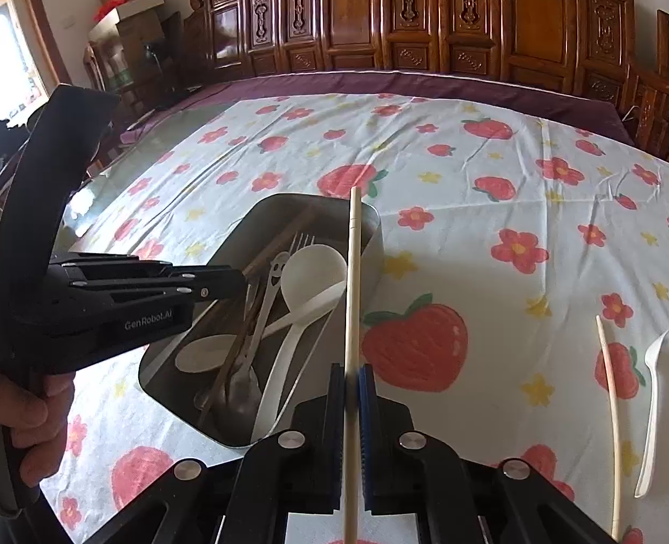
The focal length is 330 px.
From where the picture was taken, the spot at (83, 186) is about 0.675m away.
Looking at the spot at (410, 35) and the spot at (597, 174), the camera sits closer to the spot at (597, 174).
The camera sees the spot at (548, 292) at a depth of 0.239m.
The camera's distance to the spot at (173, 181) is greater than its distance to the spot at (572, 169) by 0.161m.
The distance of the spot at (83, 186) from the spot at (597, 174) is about 1.077m.
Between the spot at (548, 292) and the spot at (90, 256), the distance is 0.335m.
